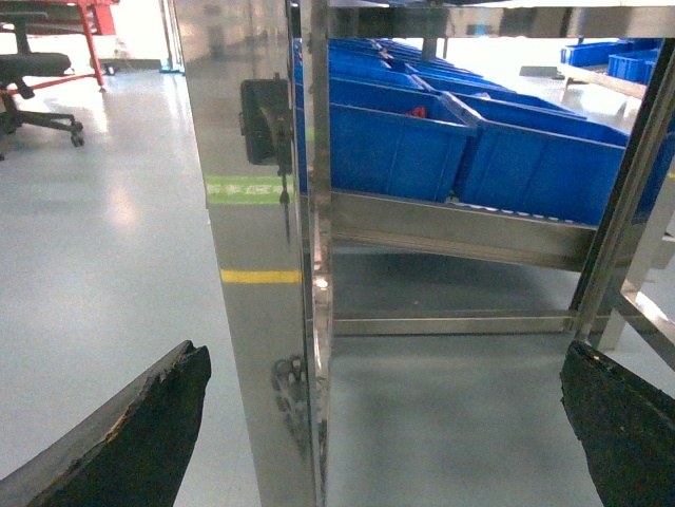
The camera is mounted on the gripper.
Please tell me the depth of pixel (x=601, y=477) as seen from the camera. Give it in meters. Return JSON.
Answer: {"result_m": 0.088}
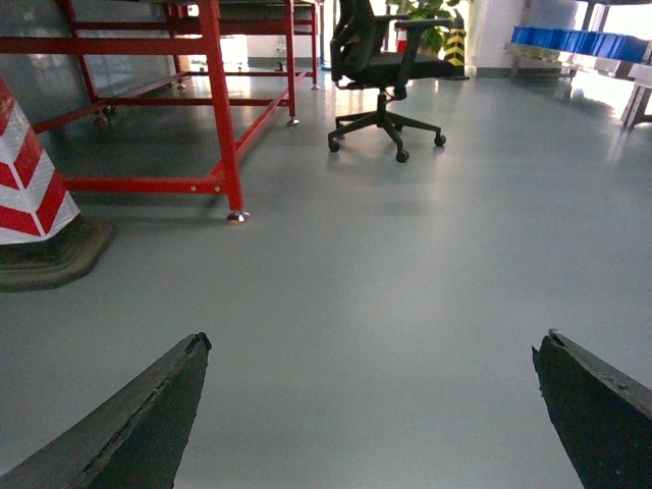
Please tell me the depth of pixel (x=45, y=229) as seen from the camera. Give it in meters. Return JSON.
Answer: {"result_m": 1.108}
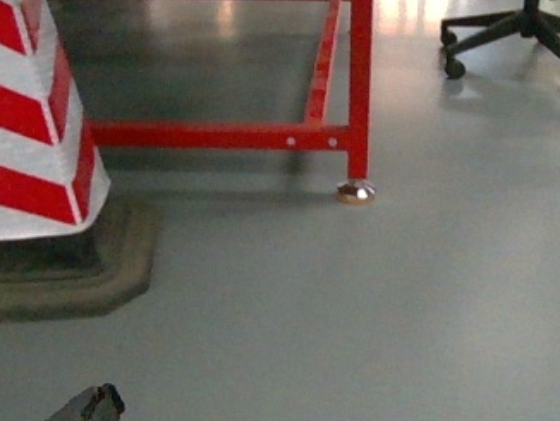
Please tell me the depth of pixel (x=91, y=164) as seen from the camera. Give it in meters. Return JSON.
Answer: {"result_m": 1.187}
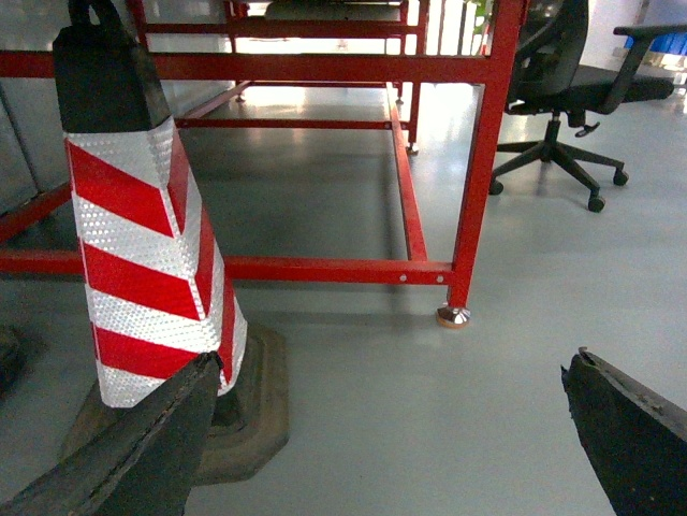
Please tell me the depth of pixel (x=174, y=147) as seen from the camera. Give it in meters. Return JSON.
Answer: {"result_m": 0.597}
